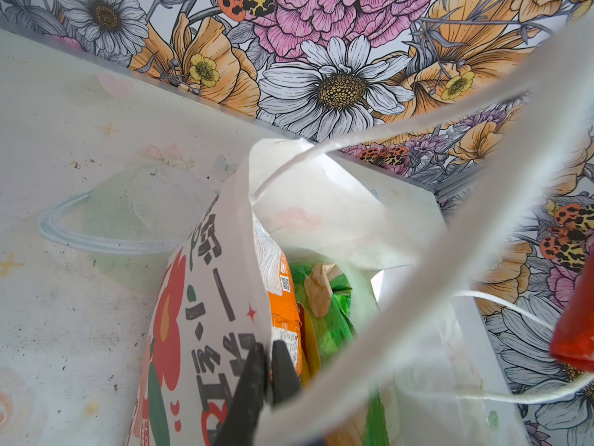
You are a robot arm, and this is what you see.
How far into the scene is the spot at pixel (173, 205), counting from the camera? I need it in inches. Answer in a sentence.
In this image, the depth of the spot at pixel (173, 205) is roughly 14.7 in.

Between the spot at pixel (376, 85) and the spot at pixel (542, 206), which is at greater depth? Answer in a sentence.
From the camera's viewpoint, the farther of the spot at pixel (376, 85) and the spot at pixel (542, 206) is the spot at pixel (542, 206).

Estimate the distance between the camera and the spot at pixel (196, 211). I need it in inches. Answer in a sentence.
In camera coordinates, the spot at pixel (196, 211) has a depth of 15.4 in.

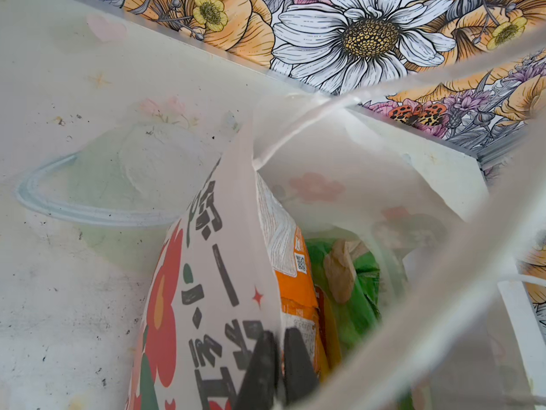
How far into the scene is the spot at pixel (466, 85), counting from the camera? I need it in inches. Answer in a sentence.
In this image, the depth of the spot at pixel (466, 85) is roughly 24.6 in.

Between the spot at pixel (197, 187) and the spot at pixel (417, 155), which is at greater depth? Answer in a sentence.
From the camera's viewpoint, the farther of the spot at pixel (197, 187) and the spot at pixel (417, 155) is the spot at pixel (417, 155).

Estimate the distance between the camera and the spot at pixel (166, 18). I need it in inches. Answer in a sentence.
In camera coordinates, the spot at pixel (166, 18) has a depth of 19.2 in.

